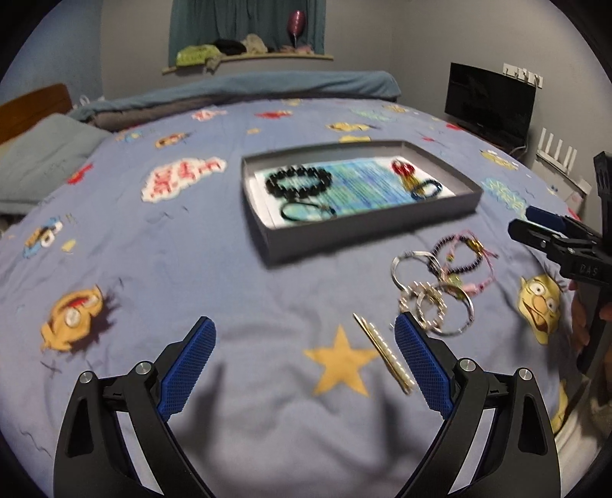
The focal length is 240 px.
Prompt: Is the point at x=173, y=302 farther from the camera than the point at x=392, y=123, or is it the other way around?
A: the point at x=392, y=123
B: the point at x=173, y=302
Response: A: the point at x=392, y=123

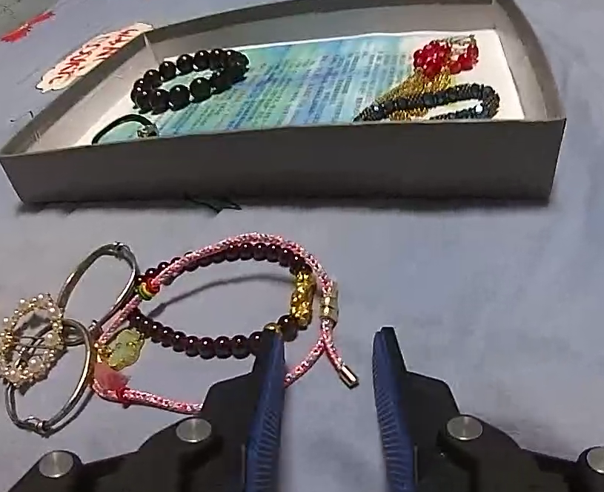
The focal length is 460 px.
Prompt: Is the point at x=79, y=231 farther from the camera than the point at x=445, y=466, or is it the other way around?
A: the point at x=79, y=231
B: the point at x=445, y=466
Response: A: the point at x=79, y=231

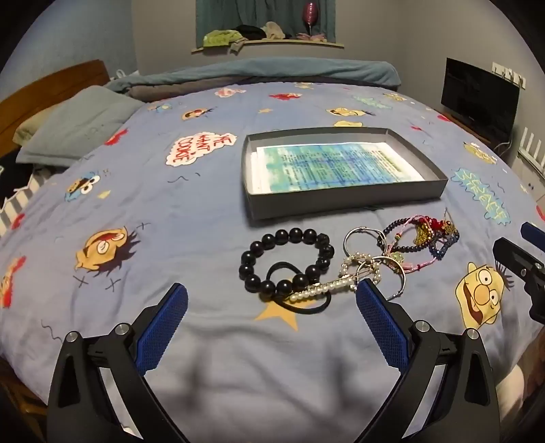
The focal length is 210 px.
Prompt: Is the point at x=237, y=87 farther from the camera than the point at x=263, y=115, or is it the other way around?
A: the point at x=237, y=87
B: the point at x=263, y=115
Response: A: the point at x=237, y=87

